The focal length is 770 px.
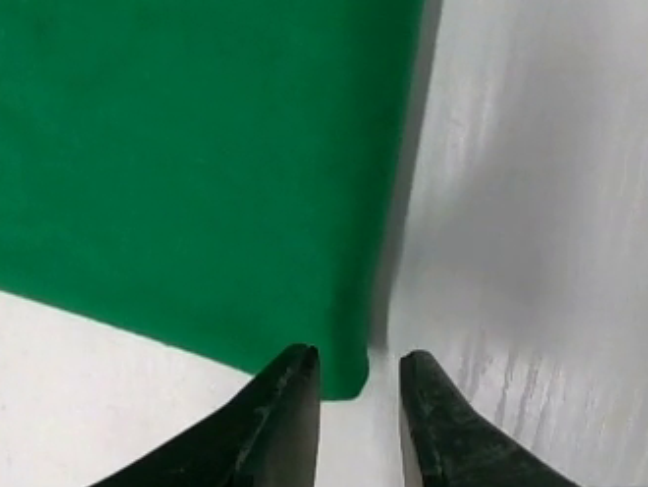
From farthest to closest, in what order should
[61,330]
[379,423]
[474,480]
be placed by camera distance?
[61,330], [379,423], [474,480]

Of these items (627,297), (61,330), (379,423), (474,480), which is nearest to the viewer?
(474,480)

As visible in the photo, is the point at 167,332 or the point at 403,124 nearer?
the point at 403,124

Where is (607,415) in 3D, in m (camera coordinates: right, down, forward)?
(0.062, 0.037, 0.161)

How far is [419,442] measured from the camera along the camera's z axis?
0.321 ft

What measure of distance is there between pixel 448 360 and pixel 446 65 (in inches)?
2.57

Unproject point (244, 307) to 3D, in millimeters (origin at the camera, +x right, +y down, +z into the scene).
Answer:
(-19, 15, 185)

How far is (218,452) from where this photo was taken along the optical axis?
3.63 inches

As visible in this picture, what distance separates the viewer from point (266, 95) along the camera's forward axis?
0.168 m

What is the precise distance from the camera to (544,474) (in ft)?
0.272

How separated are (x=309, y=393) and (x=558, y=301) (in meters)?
0.057

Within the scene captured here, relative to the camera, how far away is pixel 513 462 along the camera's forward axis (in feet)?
0.282

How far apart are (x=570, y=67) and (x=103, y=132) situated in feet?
0.355

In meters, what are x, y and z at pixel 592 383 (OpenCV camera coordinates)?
(0.058, 0.030, 0.161)

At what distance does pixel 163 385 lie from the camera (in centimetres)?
21.1

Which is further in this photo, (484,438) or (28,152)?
(28,152)

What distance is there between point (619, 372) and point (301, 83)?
0.299 feet

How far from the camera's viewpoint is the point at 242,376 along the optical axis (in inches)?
7.86

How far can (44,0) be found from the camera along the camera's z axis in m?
0.181

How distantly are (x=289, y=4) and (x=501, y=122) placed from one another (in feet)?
0.164

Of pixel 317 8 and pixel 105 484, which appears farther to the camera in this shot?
pixel 317 8

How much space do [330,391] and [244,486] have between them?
3.80 inches

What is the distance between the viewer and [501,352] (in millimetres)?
168
